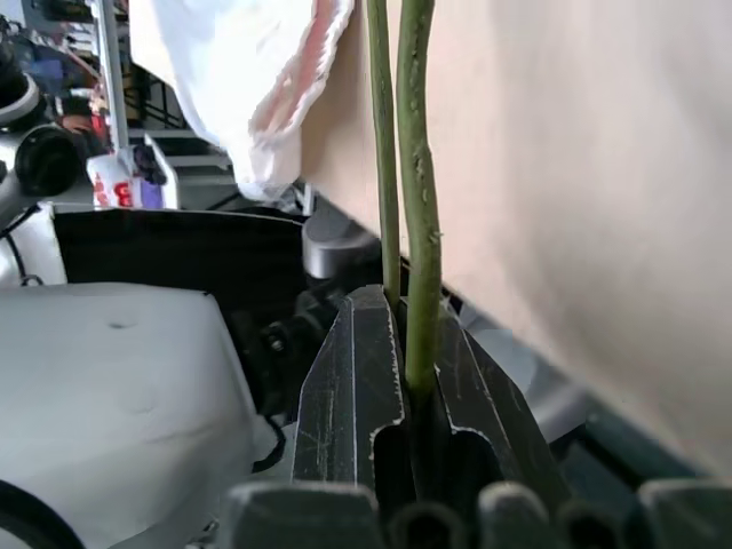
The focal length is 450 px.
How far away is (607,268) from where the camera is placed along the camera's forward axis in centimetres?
10.3

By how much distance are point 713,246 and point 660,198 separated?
0.013m

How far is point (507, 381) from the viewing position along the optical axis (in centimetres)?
6.5

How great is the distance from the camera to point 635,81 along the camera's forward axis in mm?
91

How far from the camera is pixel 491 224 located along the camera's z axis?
0.425 feet

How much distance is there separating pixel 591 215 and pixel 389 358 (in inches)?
2.65

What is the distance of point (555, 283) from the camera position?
115mm

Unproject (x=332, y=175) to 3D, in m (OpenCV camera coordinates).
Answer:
(-0.012, -0.042, 0.194)

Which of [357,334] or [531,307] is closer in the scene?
[357,334]

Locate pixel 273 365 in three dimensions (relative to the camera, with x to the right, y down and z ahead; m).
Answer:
(-0.062, 0.066, 0.323)

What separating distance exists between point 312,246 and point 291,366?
172 millimetres

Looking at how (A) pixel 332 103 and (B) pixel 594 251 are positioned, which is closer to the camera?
(B) pixel 594 251

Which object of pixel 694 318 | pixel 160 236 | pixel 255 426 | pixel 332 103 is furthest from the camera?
pixel 160 236

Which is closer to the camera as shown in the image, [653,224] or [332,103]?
[653,224]

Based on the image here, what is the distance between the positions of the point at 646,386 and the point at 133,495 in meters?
0.232

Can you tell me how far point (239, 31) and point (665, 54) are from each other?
0.665 feet

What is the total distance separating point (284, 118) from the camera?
0.635 ft

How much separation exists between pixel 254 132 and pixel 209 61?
4.23 inches

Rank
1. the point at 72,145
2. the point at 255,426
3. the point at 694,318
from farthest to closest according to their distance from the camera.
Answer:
the point at 72,145 → the point at 255,426 → the point at 694,318

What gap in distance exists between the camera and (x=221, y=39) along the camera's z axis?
0.259m

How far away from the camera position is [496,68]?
4.69 inches

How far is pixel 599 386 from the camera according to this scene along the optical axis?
0.111 m

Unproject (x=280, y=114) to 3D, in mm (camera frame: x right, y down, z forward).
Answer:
(-35, -69, 196)
